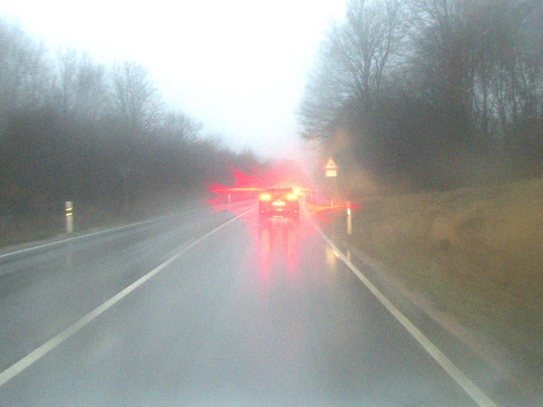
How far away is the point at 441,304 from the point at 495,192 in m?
10.0

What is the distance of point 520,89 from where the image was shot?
27.7 meters

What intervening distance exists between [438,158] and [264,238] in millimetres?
13014

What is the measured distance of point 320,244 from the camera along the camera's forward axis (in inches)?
1397

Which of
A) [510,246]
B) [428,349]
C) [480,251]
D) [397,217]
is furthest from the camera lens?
[397,217]

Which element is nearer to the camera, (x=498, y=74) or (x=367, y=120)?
(x=498, y=74)

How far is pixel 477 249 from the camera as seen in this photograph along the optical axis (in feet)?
43.2

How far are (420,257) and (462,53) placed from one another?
640 inches

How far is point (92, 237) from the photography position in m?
21.6

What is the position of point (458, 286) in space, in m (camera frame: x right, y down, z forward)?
(2.98, 1.26, 10.09)

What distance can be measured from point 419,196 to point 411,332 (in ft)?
62.7

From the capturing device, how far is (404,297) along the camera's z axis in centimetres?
843

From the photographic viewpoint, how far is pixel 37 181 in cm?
3603

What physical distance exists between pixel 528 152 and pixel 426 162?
10146 millimetres

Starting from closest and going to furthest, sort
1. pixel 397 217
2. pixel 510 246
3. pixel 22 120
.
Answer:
pixel 510 246
pixel 397 217
pixel 22 120

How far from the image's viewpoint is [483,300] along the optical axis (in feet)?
28.4

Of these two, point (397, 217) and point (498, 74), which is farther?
point (498, 74)

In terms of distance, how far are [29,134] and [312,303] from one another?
16.8 meters

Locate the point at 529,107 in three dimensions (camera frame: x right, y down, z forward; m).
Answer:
(11.71, -4.15, 28.57)

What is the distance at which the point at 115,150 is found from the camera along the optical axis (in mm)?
45671

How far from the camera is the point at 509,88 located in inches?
1137

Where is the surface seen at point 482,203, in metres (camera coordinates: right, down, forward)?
(5.67, 0.01, 16.96)

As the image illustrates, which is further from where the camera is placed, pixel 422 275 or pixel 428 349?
pixel 422 275
